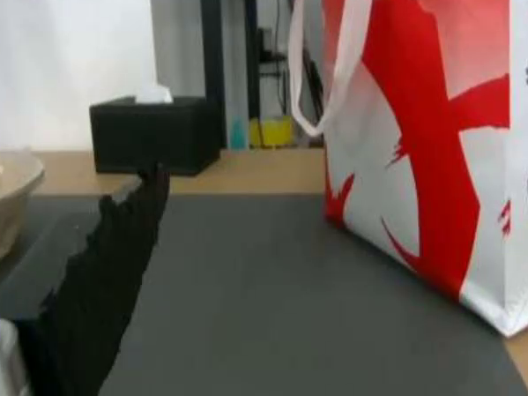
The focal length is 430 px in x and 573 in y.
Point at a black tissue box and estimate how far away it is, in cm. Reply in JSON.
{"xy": [136, 136], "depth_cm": 75.5}
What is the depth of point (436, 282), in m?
0.398
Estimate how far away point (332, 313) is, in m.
0.399
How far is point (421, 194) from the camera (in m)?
0.377
